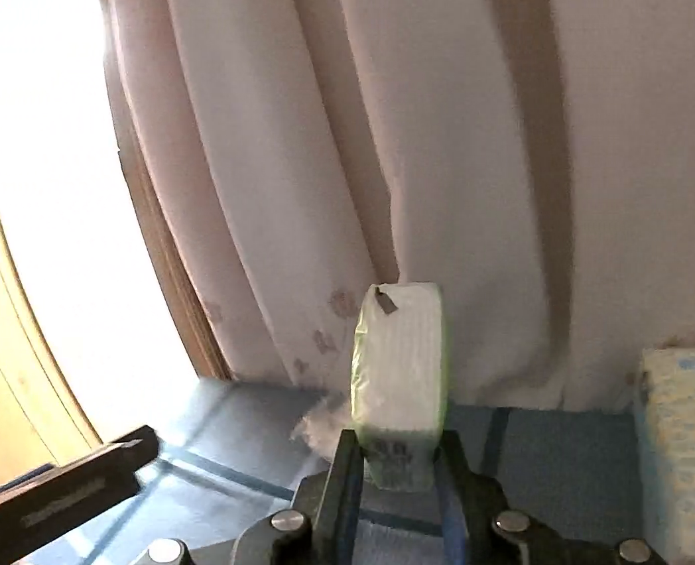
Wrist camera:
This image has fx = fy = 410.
the green tissue pack near (397, 359) z distance from camera (m): 0.11
the surface at (421, 357) to the surface at (361, 393) straight line (m): 0.02
the surface at (421, 357) camera distance (m): 0.11
estimated 3D distance, the surface at (438, 440) to the surface at (311, 506) (m): 0.04
the surface at (361, 393) camera distance (m): 0.10
point-to-point distance the surface at (377, 465)–the green tissue pack near (397, 359) (m): 0.03
the surface at (438, 440) z distance from camera (m): 0.10
distance camera to the surface at (414, 398) (m): 0.10
